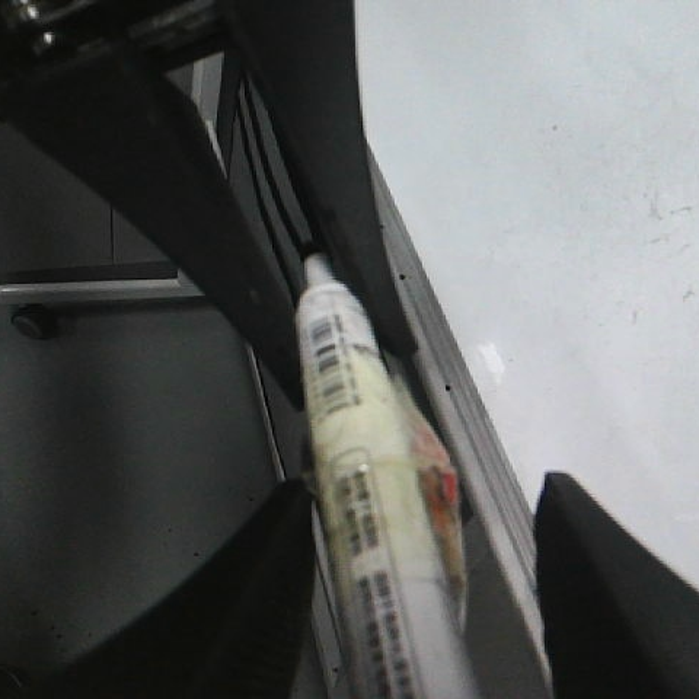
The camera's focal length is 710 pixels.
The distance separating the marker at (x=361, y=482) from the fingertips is 2.8 cm.
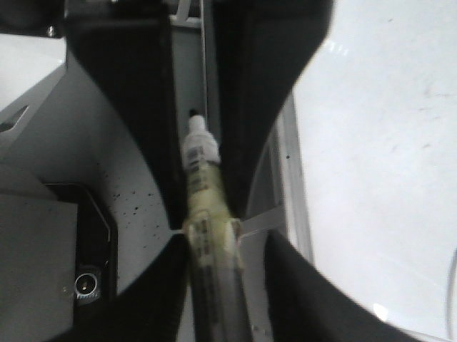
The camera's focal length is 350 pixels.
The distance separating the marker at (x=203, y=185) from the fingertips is 2.7 cm.
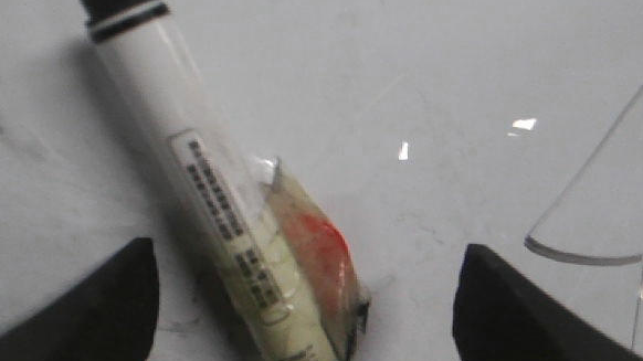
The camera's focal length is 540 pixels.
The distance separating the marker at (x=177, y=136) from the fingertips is 4.1 cm.
